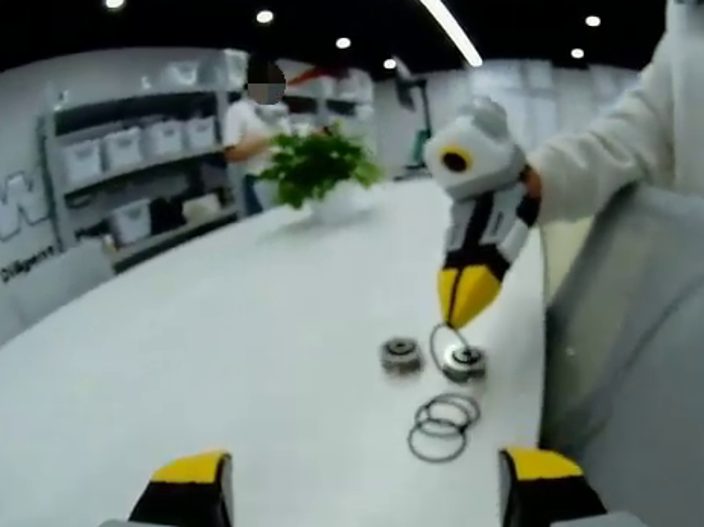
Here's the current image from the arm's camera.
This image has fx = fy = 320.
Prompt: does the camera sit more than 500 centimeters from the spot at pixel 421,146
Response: no

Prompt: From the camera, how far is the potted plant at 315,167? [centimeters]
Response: Somewhere near 90.2 centimeters.

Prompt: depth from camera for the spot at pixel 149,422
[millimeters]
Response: I'd say 253 millimeters.

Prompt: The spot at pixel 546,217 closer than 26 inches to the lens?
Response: yes

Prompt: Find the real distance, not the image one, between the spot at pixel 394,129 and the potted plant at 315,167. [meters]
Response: approx 4.614 meters

